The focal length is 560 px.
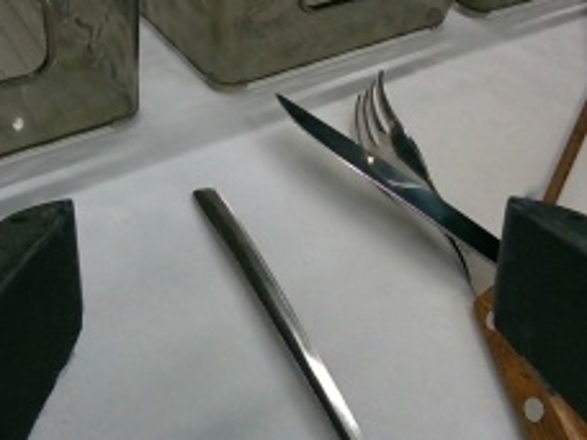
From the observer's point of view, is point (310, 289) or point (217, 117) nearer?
point (310, 289)

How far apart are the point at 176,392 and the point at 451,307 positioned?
0.088 meters

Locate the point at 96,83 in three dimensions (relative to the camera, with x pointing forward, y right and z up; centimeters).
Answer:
(18.8, -6.9, 4.8)

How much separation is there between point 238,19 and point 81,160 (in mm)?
80

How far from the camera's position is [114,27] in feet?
0.582

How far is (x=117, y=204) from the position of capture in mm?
182

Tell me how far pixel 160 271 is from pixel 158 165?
4.7 centimetres

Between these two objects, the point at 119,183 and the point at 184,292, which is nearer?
the point at 184,292

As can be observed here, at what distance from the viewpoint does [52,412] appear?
13.3 centimetres

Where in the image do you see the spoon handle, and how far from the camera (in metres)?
(289, 328), 0.161 metres

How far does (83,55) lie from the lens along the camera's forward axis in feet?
0.578

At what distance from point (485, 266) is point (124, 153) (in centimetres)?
12.9

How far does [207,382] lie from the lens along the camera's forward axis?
147 millimetres

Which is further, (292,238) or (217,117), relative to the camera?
(217,117)

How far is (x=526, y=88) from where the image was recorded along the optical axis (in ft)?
0.912

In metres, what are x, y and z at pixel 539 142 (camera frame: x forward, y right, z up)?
(0.248, 0.105, 0.033)

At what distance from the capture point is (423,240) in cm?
19.6

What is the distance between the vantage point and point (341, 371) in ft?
0.514
